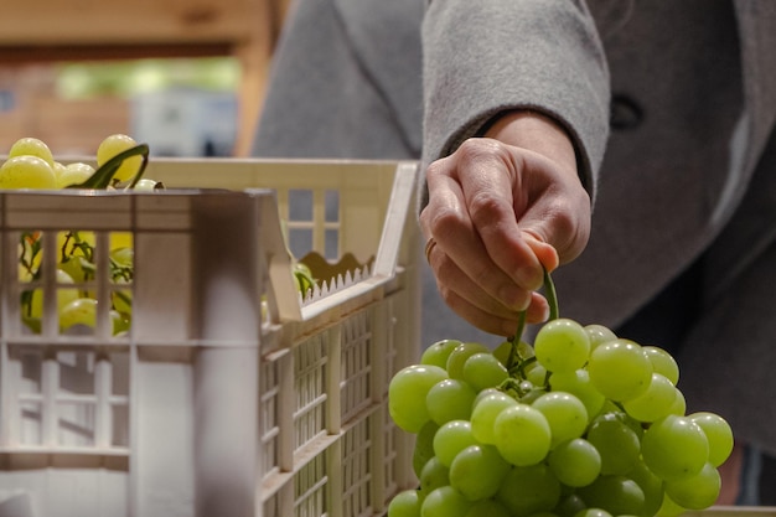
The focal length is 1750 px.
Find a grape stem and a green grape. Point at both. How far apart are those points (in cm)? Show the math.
Grape stem: pixel (522, 320), depth ≈ 64.8 cm
Green grape: pixel (674, 448), depth ≈ 62.8 cm
Difference across the image ≈ 7.0 cm
Depth difference = 64.8 - 62.8 = 2.0 cm
Distance = sqrt(difference across the image^2 + depth difference^2) = sqrt(7.0^2 + 2.0^2) = 7.3 cm
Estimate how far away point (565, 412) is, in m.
0.607
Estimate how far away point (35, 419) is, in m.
0.589
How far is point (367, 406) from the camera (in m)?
0.759
